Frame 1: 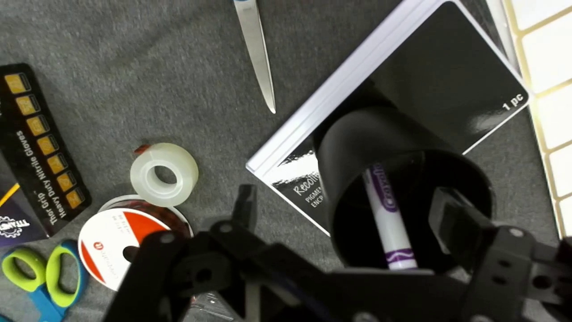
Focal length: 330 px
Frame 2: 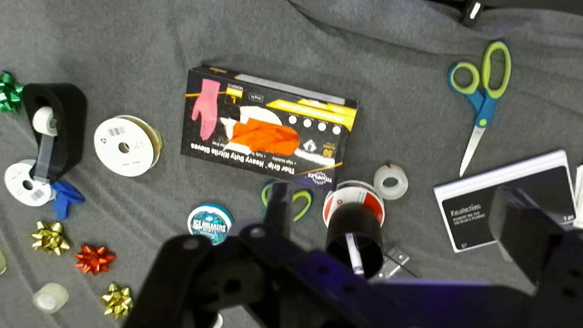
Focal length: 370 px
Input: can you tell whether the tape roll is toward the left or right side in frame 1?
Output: Left.
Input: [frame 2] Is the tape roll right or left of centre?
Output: Right.
